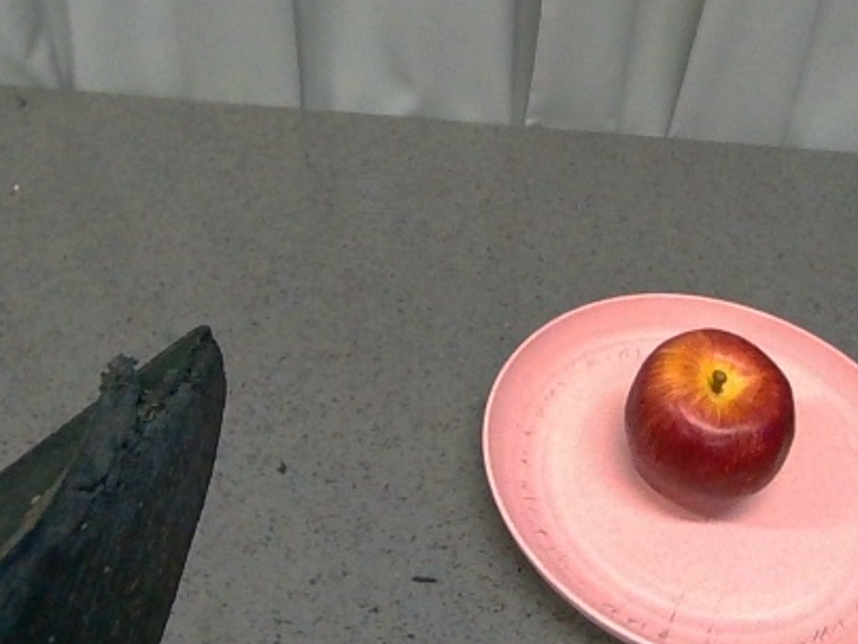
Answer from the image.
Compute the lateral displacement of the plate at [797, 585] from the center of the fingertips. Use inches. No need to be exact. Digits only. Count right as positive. 5
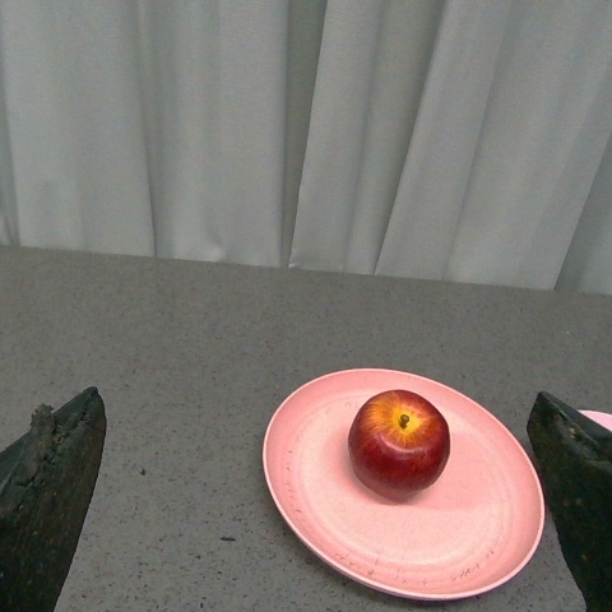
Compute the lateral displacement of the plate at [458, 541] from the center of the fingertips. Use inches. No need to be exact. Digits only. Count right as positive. 5
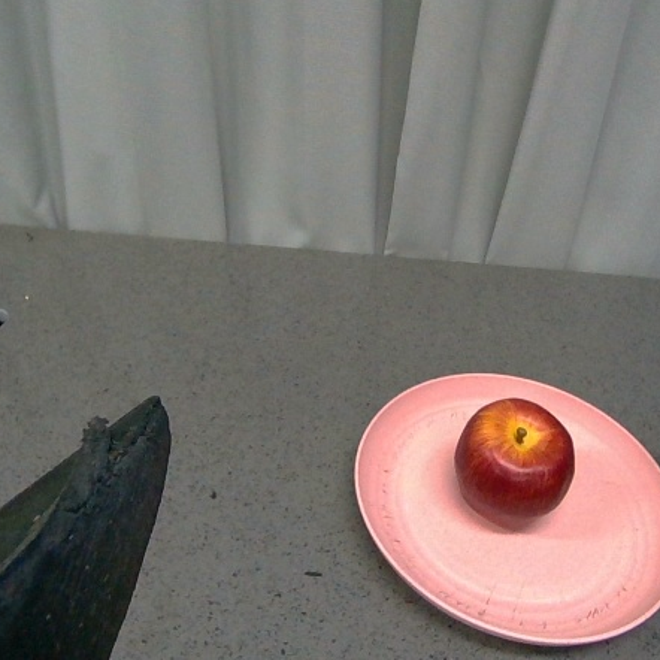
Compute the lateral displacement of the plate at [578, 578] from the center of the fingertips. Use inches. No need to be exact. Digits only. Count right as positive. 5
